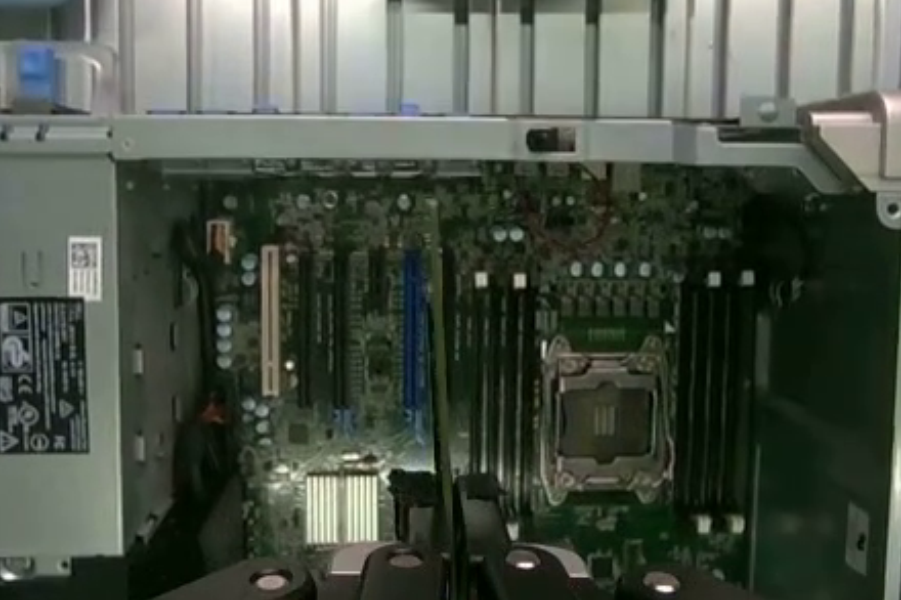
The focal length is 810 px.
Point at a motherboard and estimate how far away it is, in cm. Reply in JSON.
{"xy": [588, 291], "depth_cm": 47.7}
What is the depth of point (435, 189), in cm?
46.9
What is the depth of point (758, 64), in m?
0.493
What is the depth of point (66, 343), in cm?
32.1
